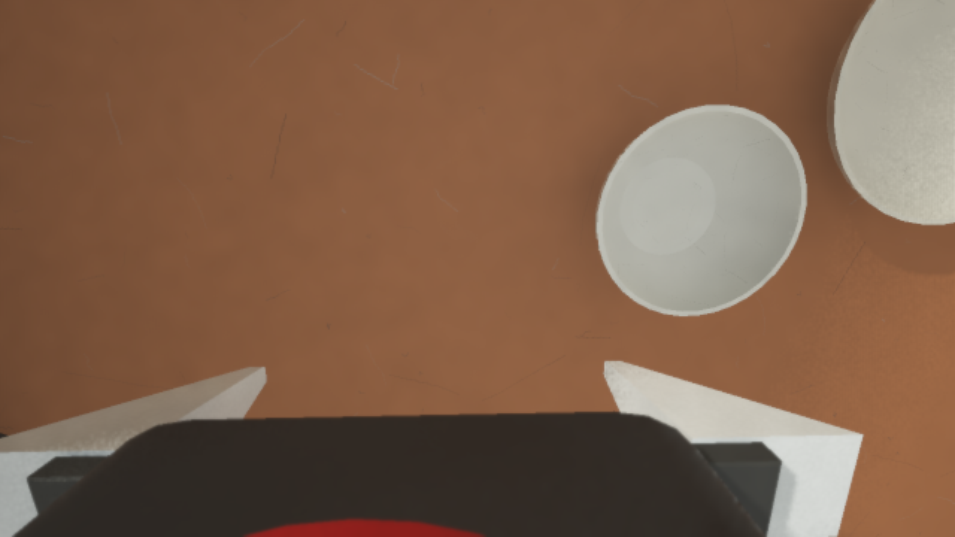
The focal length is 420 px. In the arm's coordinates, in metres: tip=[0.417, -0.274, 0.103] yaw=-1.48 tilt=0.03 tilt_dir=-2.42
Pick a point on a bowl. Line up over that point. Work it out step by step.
Bowl: at (700, 209)
Spot straight below the gripper: (449, 246)
Error right in the picture ≈ 0.165 m
Error up in the picture ≈ 0.022 m
Picture right, in the arm's axes = (cos(yaw), sin(yaw)) = (cos(-1.48), sin(-1.48)) = (0.091, -0.996)
Picture up, in the arm's axes = (-sin(yaw), cos(yaw)) = (0.996, 0.091)
Move = error right * picture right + error up * picture up = 0.165 * (0.091, -0.996) + 0.022 * (0.996, 0.091) = (0.037, -0.162) m
New position = tip + move = (0.417, -0.274) + (0.037, -0.162) = (0.454, -0.436) m
Length of the move = sqrt(0.037^2 + (-0.162)^2) = 0.166 m
Lined up before moving (within 0.02 m)? 0.166 >= 0.02, so no
